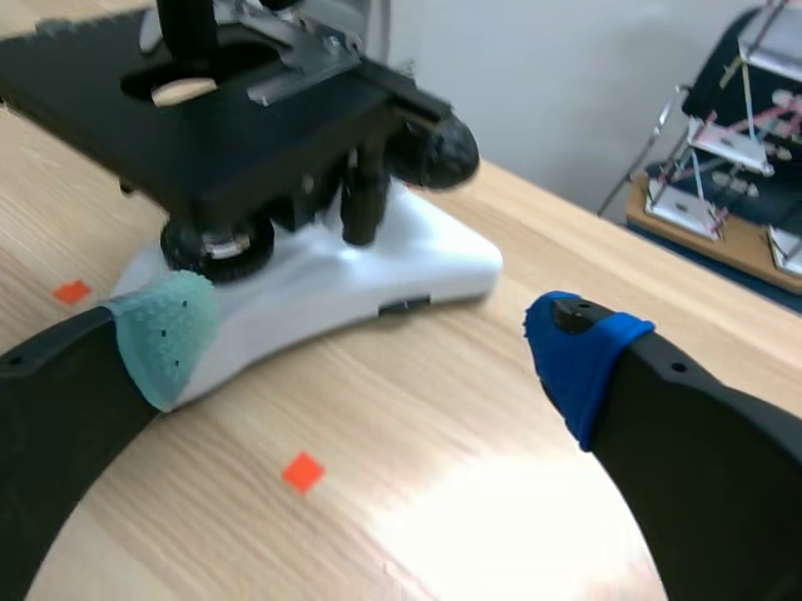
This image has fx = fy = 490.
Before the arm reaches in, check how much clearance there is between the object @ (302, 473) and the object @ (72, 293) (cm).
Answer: around 19.7 centimetres
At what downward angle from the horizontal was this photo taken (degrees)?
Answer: around 48°
